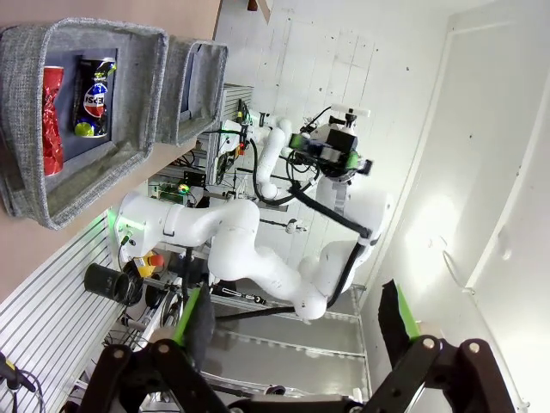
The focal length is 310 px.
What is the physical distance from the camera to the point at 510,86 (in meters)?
1.741

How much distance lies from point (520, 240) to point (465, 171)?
964 mm

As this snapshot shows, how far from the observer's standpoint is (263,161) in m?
1.943

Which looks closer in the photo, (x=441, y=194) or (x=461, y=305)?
(x=461, y=305)

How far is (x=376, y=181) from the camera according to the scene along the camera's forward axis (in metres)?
3.647

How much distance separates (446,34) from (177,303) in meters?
3.653

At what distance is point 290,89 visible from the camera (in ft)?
10.895

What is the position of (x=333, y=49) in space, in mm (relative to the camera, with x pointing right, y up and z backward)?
(599, 1763, -3060)

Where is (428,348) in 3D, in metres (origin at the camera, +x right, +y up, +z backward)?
(0.051, -0.046, -0.091)

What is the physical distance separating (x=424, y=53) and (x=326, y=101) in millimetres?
1290

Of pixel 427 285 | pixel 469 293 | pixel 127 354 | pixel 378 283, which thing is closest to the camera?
pixel 127 354

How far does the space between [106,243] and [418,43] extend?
3.512 m

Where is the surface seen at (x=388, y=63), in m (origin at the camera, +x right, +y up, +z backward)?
(1.202, 1.630, -3.035)

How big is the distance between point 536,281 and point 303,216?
8.975ft

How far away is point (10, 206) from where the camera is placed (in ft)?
0.861

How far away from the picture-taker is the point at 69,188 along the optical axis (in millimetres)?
356

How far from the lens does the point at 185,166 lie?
2.078 meters

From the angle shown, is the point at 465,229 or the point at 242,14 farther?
the point at 242,14

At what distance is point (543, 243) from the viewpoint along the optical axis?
4.441 ft

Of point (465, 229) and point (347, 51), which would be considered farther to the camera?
point (347, 51)

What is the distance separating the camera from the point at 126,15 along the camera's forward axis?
394 millimetres

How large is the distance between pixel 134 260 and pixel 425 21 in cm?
358.3

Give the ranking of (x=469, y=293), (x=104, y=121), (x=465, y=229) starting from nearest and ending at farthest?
1. (x=104, y=121)
2. (x=469, y=293)
3. (x=465, y=229)
